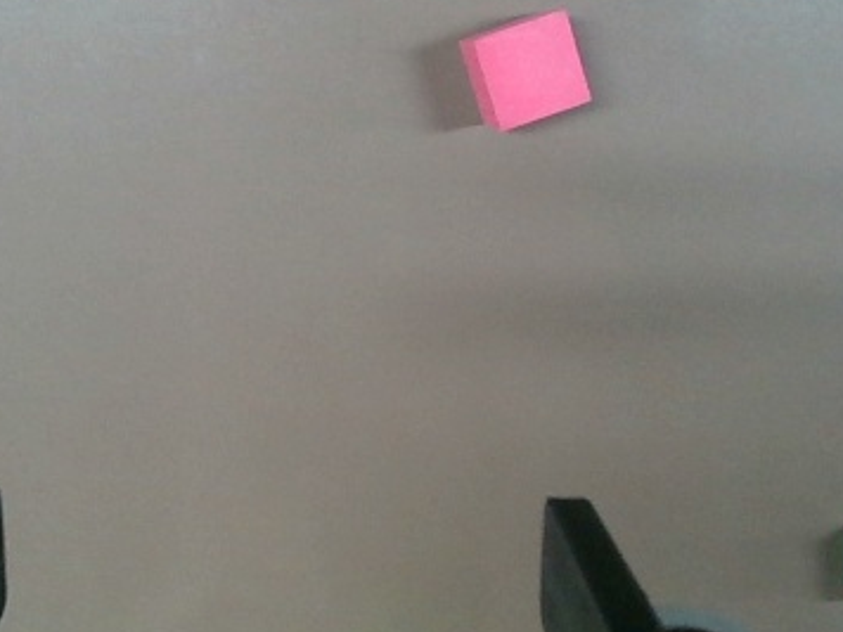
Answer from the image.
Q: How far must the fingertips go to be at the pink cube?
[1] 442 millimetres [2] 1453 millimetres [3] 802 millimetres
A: 1
